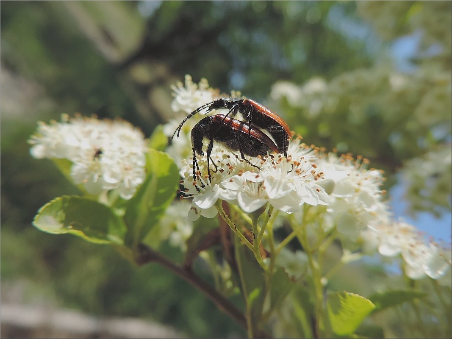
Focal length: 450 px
camera to the green leaf at (151, 196) distance pls
A: 1 centimetre
B: 3 centimetres
C: 2 centimetres
D: 7 centimetres
D
How far does the mating beetle pair at (239, 130) lie from the point of view of this shot?
A: 6 centimetres
B: 11 centimetres
A
So how far away from us is the beetle at (250, 117) in this picture?
A: 1 centimetre
B: 6 centimetres
C: 12 centimetres
D: 3 centimetres
B
